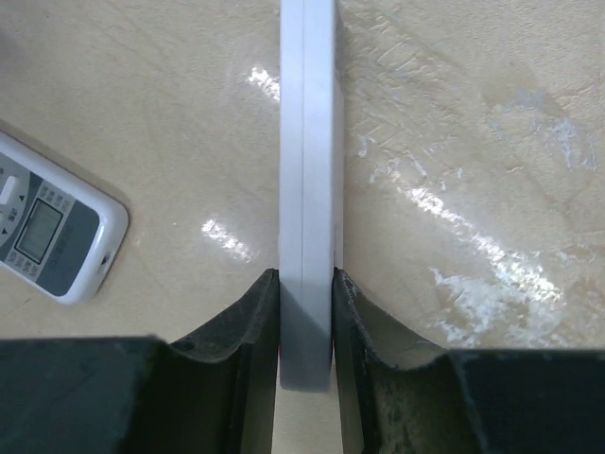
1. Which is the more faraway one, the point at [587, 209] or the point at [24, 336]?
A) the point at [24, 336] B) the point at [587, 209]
A) the point at [24, 336]
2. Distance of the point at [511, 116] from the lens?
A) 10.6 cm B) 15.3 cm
B) 15.3 cm
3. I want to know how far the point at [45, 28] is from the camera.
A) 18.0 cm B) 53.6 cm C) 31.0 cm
A) 18.0 cm
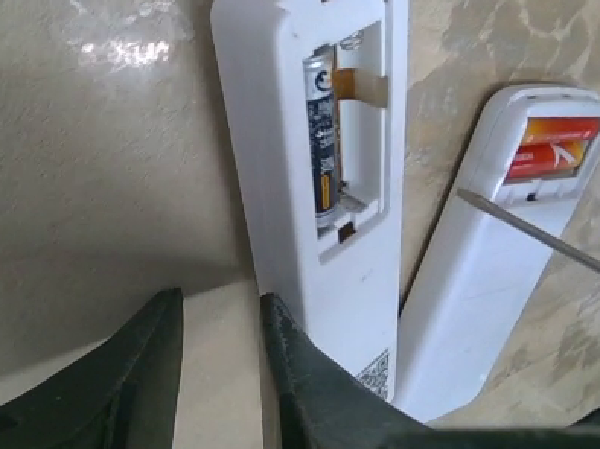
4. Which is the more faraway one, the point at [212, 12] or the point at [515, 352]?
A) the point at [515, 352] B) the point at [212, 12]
A) the point at [515, 352]
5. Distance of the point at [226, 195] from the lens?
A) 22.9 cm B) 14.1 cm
B) 14.1 cm
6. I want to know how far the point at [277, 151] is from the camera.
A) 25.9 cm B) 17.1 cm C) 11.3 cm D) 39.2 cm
C) 11.3 cm
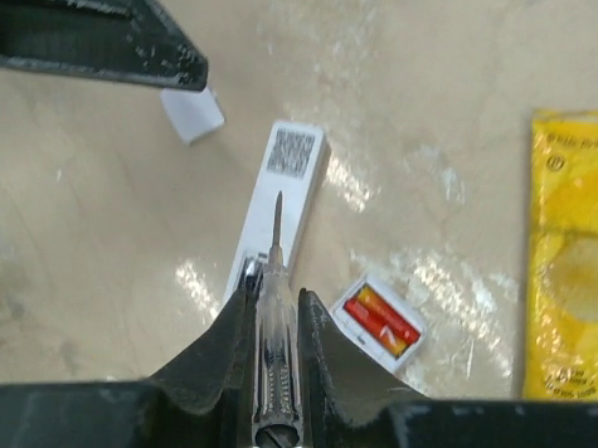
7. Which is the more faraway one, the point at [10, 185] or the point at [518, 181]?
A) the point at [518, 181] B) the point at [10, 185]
B) the point at [10, 185]
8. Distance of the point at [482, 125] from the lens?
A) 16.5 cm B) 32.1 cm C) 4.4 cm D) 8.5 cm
B) 32.1 cm
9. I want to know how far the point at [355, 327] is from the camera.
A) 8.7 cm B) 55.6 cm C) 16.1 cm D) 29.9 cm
D) 29.9 cm
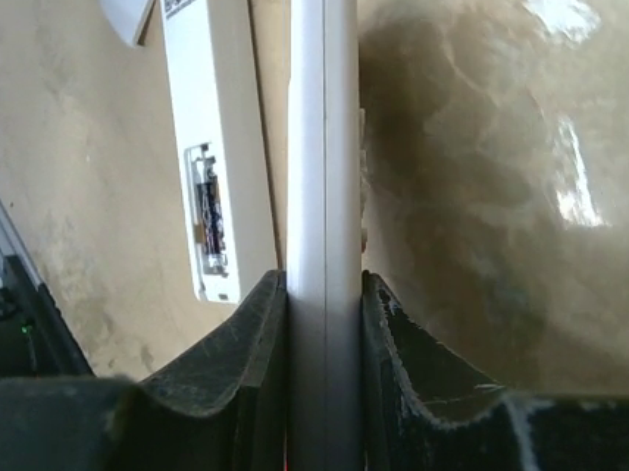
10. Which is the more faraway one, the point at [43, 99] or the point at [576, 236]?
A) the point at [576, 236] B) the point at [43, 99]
B) the point at [43, 99]
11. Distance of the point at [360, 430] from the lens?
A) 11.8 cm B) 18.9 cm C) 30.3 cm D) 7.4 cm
A) 11.8 cm
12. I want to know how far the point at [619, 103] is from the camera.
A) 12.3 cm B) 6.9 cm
A) 12.3 cm
